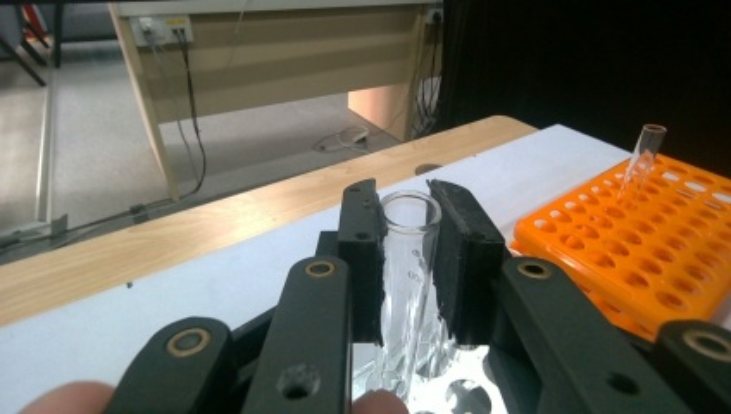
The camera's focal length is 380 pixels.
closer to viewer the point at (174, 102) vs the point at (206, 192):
The point at (174, 102)
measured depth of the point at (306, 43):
147 centimetres
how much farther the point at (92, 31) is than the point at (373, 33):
147 centimetres
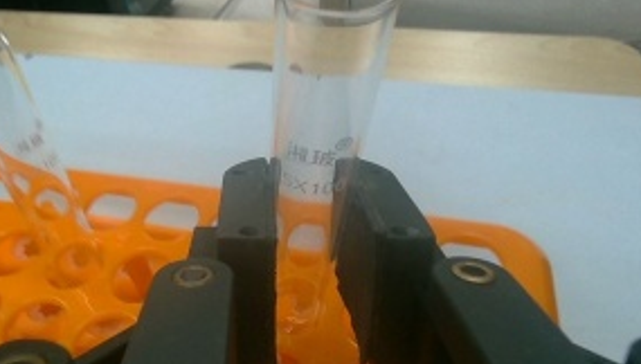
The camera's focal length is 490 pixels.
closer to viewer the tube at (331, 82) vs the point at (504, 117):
The tube at (331, 82)
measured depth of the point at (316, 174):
7 centimetres
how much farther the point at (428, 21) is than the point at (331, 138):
171 centimetres
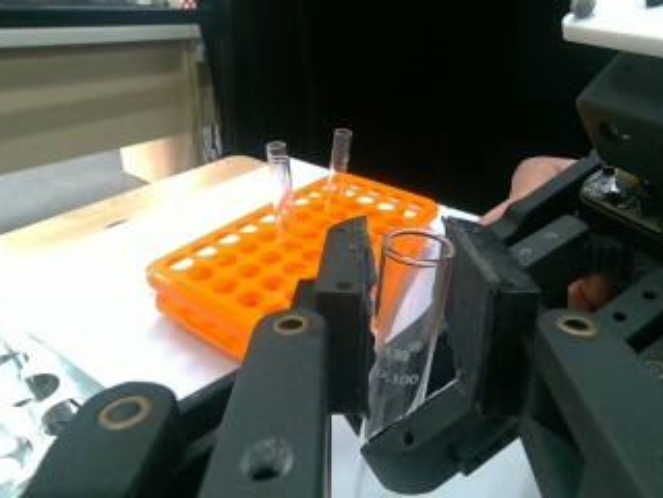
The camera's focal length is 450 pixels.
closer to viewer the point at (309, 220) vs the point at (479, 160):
The point at (309, 220)
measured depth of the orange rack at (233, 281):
31 centimetres
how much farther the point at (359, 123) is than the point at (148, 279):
99 centimetres
